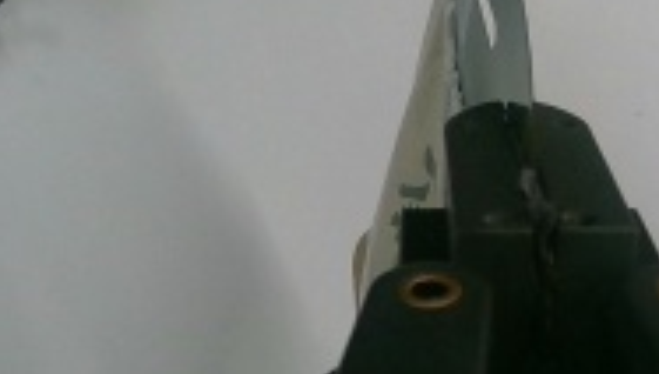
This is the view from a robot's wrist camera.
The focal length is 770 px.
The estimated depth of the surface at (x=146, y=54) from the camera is 40.5 cm.
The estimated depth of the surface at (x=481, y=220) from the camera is 8.3 cm.
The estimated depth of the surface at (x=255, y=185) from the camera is 37.5 cm.
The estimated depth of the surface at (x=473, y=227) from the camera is 8.2 cm.
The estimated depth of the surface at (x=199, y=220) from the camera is 36.7 cm.
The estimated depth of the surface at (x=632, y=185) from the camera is 38.1 cm.
